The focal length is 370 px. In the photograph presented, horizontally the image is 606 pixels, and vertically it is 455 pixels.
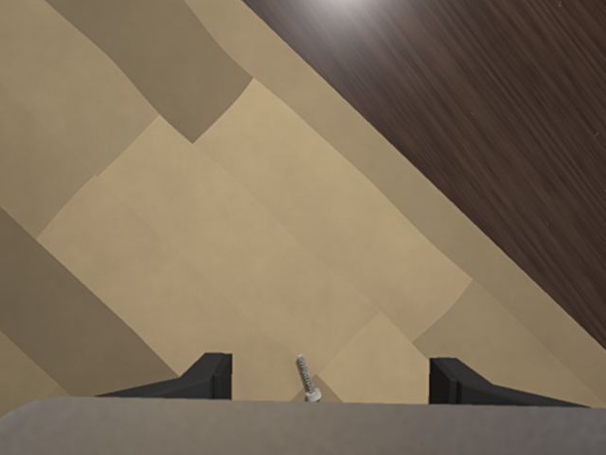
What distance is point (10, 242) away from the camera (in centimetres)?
24.2

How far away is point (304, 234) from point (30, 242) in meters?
0.179

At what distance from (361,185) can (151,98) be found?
0.486 ft

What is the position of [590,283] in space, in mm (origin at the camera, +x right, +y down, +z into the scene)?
(195, 38, 251)

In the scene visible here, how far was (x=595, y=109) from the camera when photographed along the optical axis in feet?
0.814

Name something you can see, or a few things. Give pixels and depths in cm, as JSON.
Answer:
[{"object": "bolt", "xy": [312, 391], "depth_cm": 24.2}]

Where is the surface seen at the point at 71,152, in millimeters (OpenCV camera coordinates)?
(-150, -49, 241)

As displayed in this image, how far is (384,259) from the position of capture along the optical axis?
0.812 feet

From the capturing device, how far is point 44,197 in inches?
9.52

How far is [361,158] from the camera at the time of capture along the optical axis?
9.65 inches

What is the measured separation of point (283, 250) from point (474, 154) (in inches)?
5.61

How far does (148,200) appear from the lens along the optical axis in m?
0.243

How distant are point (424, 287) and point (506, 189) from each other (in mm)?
86

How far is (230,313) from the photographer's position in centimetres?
24.6

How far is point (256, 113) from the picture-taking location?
0.243m
